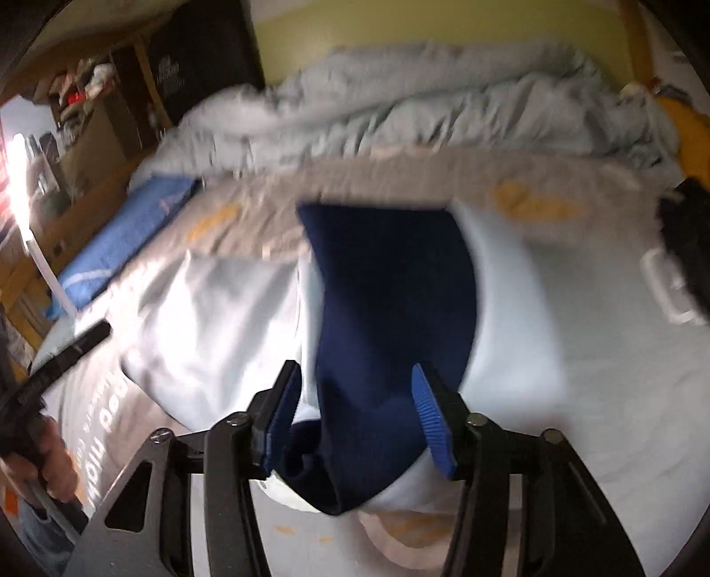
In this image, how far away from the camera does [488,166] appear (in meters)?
0.395

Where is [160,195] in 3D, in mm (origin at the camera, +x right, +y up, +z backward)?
(-583, 302, -627)

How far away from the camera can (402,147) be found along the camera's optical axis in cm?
50.2

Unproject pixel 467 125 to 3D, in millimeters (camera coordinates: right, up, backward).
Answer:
(226, 340, -432)

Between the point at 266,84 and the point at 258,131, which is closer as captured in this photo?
the point at 258,131

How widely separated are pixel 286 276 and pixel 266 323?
0.213 ft

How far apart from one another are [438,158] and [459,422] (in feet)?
1.621

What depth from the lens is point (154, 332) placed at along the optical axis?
0.775 feet

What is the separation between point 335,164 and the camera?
546 mm

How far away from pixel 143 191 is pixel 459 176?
2.940ft

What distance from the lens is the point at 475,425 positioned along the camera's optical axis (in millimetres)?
70

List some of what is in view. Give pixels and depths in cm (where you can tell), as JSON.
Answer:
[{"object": "white cloth", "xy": [213, 320], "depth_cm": 23.5}, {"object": "navy band", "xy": [391, 275]}]

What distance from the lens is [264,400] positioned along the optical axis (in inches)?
3.39

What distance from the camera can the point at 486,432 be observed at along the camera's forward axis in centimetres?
6.7

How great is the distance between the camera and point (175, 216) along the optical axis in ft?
2.169

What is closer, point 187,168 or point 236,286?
point 236,286

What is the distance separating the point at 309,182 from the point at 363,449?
20.39 inches

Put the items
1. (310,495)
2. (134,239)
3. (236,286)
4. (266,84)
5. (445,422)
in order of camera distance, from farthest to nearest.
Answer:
(266,84) → (134,239) → (236,286) → (310,495) → (445,422)
